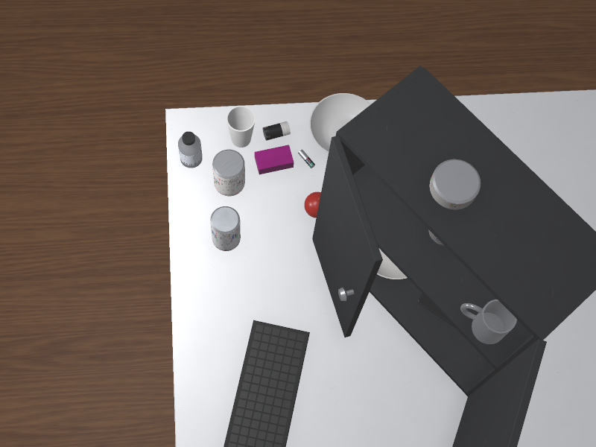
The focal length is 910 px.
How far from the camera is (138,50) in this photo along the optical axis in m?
3.289

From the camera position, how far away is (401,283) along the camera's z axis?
210.4cm

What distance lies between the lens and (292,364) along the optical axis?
2020mm

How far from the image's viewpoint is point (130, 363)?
2.879 meters

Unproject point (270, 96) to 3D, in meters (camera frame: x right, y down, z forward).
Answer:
(-0.097, -0.451, 3.248)

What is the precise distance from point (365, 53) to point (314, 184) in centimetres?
126.7

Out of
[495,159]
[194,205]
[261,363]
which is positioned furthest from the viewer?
[194,205]

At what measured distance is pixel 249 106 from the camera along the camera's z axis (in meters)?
2.266

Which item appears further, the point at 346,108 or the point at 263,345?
the point at 346,108

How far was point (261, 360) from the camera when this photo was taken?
202.0 cm

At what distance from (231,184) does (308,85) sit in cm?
124.8

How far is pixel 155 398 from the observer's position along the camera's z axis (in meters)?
2.843

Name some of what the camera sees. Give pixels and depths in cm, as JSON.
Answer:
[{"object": "bottle", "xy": [190, 150], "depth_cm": 211.8}, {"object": "cup", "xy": [241, 122], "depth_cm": 220.4}]

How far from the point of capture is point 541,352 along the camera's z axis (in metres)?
1.522

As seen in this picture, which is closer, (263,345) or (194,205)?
(263,345)

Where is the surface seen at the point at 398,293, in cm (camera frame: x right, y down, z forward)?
(23.0, 16.0, 209.5)

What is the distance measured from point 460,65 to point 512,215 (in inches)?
71.94

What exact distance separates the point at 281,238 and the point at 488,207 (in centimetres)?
65.3
